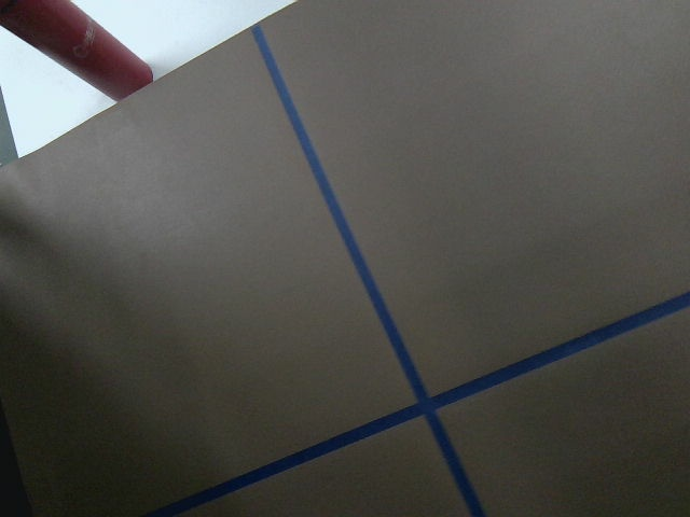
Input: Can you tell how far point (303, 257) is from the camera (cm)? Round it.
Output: 45cm
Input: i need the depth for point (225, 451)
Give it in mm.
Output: 435mm
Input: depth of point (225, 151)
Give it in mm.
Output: 482mm
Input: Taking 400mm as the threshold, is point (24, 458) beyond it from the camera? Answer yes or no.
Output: Yes
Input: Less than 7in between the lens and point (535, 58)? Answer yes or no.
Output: No
